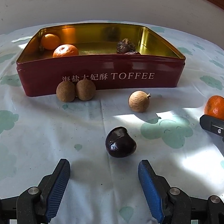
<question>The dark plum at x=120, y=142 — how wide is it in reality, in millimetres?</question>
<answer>23</answer>
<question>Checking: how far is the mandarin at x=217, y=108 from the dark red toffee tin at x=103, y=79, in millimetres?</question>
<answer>150</answer>
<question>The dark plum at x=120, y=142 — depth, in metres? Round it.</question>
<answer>0.12</answer>
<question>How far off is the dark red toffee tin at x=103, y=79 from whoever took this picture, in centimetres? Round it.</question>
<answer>18</answer>
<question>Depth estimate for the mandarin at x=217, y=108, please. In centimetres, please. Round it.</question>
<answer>14</answer>
